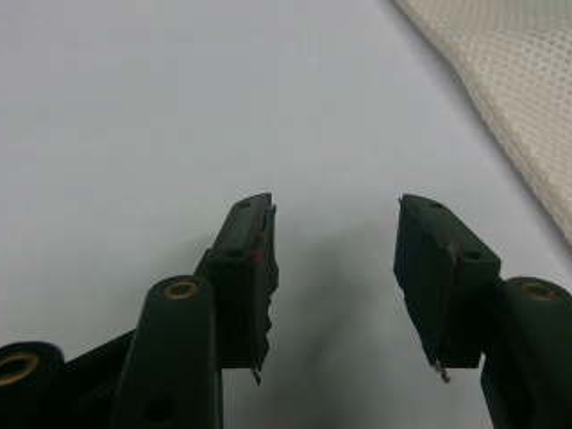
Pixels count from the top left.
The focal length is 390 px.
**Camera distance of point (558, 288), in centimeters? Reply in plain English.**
The camera sees point (558, 288) at a depth of 6.9 cm.

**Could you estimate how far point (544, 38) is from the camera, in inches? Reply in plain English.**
The distance between the lens and point (544, 38) is 6.5 in.

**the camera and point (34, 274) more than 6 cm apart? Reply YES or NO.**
YES

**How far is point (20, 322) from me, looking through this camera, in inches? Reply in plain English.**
Seen from the camera, point (20, 322) lies at a depth of 4.7 in.

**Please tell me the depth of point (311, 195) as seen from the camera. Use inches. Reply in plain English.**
The z-distance from the camera to point (311, 195) is 5.5 in.

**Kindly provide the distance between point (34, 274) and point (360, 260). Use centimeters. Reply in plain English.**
Going straight from point (34, 274) to point (360, 260) covers 10.6 cm.

